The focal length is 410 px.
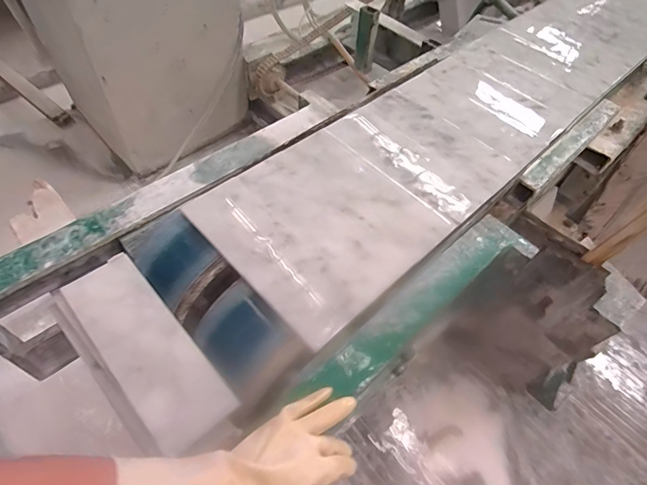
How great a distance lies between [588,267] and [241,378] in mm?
685

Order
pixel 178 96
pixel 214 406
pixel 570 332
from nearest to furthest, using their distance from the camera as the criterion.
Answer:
pixel 214 406 → pixel 570 332 → pixel 178 96

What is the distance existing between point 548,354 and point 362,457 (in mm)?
565

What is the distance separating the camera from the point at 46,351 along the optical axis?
2.315ft

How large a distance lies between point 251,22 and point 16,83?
3.895 feet

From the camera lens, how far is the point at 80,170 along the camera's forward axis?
5.465 ft

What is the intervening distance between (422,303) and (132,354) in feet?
1.334

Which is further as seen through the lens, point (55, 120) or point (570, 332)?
point (55, 120)

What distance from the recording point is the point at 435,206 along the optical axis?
0.652 metres

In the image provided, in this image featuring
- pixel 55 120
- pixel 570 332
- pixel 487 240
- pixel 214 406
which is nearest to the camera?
pixel 214 406

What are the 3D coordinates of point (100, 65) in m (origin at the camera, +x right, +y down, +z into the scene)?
(-0.731, -0.583, 1.347)

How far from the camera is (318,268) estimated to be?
58.0cm

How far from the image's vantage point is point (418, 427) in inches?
45.46

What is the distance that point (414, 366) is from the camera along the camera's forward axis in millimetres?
1227

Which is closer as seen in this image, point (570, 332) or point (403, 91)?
point (403, 91)

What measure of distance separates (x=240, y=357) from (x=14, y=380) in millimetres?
1166

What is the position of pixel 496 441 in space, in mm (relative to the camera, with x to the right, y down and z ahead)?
(501, 575, 1161)

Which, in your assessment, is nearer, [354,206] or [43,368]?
[354,206]

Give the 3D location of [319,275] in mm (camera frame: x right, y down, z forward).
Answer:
(-4, 46, 574)

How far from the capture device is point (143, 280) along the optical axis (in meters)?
0.613

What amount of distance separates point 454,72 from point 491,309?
1.880 ft

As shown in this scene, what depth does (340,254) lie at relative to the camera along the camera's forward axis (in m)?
0.595

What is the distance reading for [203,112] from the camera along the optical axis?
157.5cm
